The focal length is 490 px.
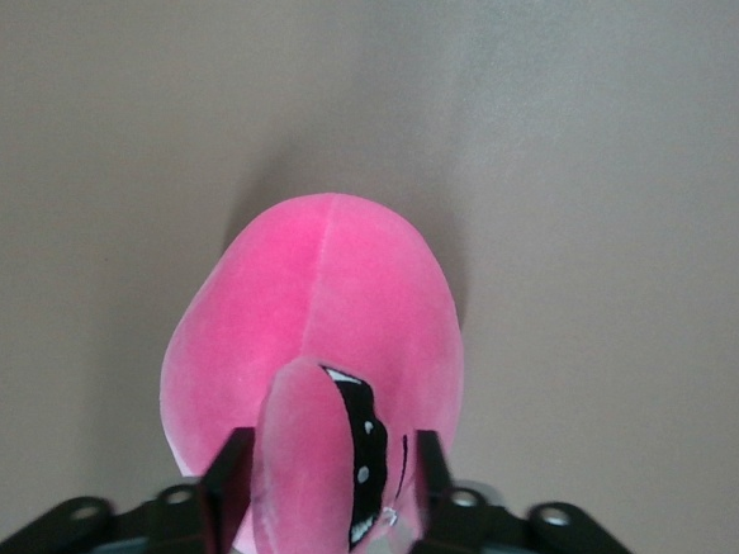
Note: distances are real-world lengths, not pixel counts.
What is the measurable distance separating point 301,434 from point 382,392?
35 millimetres

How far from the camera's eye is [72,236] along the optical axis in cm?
30.5

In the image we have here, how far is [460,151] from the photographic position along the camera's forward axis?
0.874 ft

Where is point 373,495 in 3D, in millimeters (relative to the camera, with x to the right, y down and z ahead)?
(1, 65, 144)

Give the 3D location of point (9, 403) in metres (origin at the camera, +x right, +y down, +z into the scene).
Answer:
(-0.255, 0.090, 0.341)

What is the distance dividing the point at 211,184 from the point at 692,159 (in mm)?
261

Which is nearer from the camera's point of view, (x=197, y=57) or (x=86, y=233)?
(x=197, y=57)

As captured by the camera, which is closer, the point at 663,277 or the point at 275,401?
the point at 275,401

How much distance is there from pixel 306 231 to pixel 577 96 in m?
0.166

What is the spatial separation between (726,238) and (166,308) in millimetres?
324

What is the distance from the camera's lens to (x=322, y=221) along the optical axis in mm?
186

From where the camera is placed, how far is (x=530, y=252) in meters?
0.274

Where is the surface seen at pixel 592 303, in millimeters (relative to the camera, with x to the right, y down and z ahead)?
(126, 15, 277)

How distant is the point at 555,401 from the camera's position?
29.6cm

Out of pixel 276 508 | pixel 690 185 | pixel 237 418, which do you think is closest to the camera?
pixel 276 508

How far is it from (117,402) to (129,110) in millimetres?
190

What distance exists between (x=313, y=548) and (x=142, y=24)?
0.912ft

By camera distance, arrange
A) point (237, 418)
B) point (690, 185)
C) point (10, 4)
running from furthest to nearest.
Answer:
point (10, 4), point (690, 185), point (237, 418)

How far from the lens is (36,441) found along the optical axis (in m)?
0.346

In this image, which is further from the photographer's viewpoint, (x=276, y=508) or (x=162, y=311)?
(x=162, y=311)

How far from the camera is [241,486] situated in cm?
13.8

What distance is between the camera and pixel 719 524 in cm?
31.1

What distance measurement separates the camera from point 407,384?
0.167m
